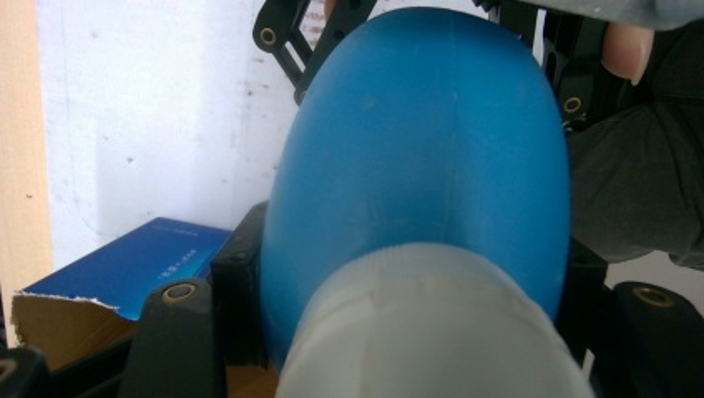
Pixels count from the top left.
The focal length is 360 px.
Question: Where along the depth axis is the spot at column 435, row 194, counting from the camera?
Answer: 2.9 inches

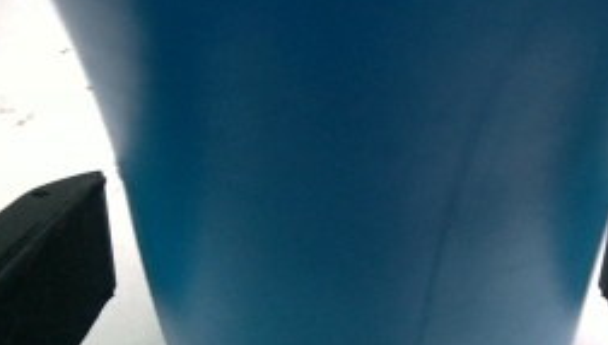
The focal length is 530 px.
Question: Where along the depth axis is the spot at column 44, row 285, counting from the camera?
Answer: 2.9 inches

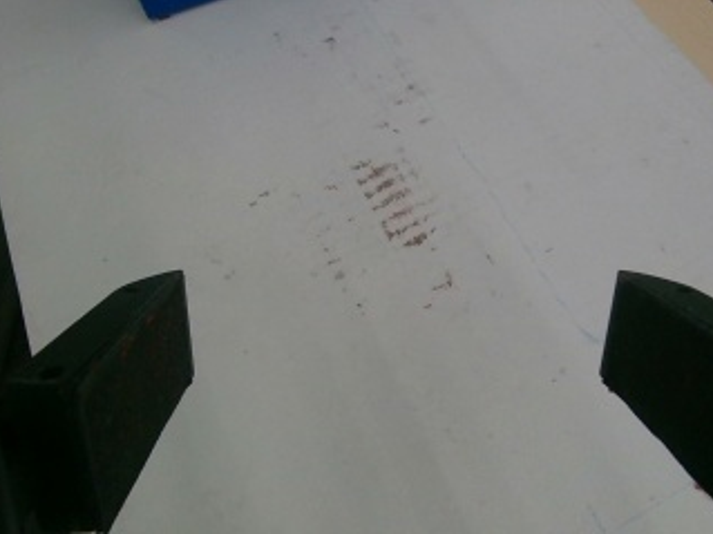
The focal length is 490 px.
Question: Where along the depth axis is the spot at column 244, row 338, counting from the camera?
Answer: 11.4 inches

